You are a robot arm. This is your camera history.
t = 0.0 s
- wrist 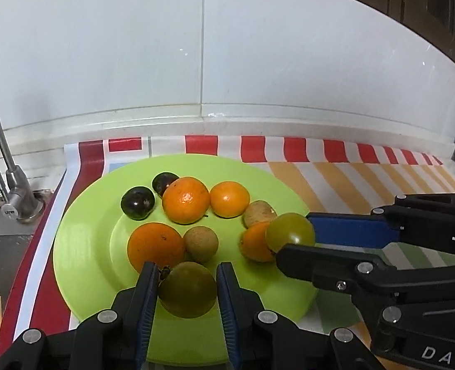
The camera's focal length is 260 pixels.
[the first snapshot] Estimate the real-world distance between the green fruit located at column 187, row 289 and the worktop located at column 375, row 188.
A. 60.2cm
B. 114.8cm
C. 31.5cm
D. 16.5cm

C

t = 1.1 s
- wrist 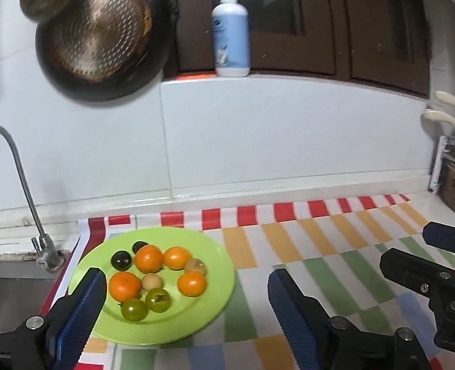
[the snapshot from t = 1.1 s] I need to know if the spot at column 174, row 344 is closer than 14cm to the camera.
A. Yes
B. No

B

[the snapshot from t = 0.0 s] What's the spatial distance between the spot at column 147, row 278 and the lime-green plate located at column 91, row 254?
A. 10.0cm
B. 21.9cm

A

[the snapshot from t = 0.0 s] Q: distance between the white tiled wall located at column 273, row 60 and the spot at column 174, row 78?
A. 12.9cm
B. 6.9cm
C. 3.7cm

A

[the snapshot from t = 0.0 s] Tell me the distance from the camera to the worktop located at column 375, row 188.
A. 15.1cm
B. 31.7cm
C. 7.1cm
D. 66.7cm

B

